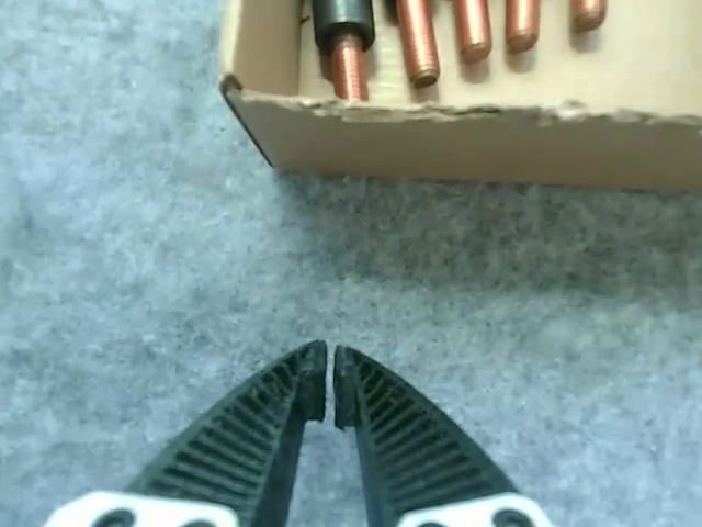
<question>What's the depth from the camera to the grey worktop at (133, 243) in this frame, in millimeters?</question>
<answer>146 millimeters from the camera.</answer>
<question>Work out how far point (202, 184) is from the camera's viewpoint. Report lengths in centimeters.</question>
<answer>14.8 centimeters from the camera.</answer>
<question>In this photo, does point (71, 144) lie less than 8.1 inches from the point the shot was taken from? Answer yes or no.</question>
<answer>Yes.</answer>
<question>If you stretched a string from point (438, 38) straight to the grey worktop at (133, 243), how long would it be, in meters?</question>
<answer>They're about 0.110 meters apart.</answer>
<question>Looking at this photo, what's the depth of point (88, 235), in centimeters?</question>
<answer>That's 14.7 centimeters.</answer>
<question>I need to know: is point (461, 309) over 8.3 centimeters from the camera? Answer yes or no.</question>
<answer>Yes.</answer>
